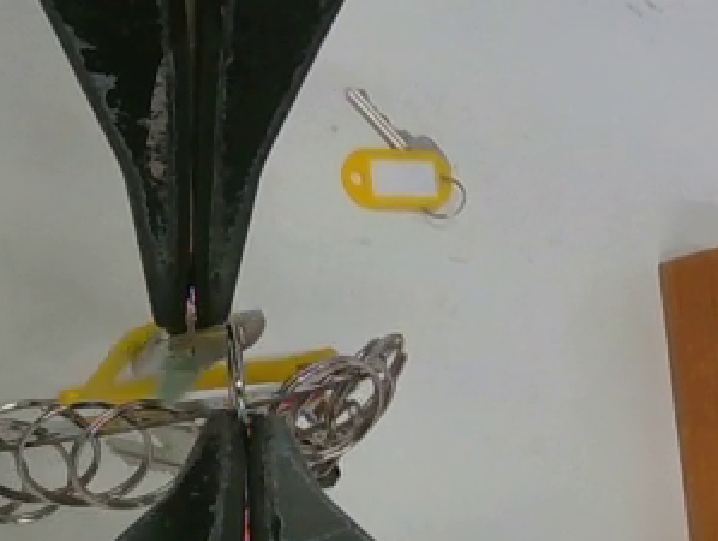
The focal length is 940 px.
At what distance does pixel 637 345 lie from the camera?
1.376ft

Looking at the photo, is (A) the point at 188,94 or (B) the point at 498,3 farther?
(B) the point at 498,3

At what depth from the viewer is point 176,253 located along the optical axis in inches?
5.44

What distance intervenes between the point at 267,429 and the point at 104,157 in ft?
0.60

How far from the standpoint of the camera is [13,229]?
270mm

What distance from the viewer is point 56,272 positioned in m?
0.28

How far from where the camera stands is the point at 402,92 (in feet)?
1.22

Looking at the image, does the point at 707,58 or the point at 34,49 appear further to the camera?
the point at 707,58

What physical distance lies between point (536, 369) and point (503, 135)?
97mm

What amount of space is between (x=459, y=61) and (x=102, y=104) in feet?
0.97

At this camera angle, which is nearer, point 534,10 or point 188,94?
point 188,94

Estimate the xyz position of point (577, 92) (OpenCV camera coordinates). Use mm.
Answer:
(96, -78, 433)

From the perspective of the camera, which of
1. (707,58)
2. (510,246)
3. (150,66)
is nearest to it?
(150,66)

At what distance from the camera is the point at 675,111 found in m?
0.47

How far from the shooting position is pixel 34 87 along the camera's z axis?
0.930ft

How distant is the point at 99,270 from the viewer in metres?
0.28

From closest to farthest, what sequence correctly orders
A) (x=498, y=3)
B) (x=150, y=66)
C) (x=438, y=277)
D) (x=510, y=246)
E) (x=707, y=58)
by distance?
1. (x=150, y=66)
2. (x=438, y=277)
3. (x=510, y=246)
4. (x=498, y=3)
5. (x=707, y=58)

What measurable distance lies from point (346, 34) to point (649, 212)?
0.561 feet

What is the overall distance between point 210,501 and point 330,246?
0.24m

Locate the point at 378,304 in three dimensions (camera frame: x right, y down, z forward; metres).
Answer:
(0.006, 0.012, 0.342)

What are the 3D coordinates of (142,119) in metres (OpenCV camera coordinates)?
(-0.027, -0.019, 0.116)

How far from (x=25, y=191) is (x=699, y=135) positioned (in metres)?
0.34

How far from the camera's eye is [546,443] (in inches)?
14.76
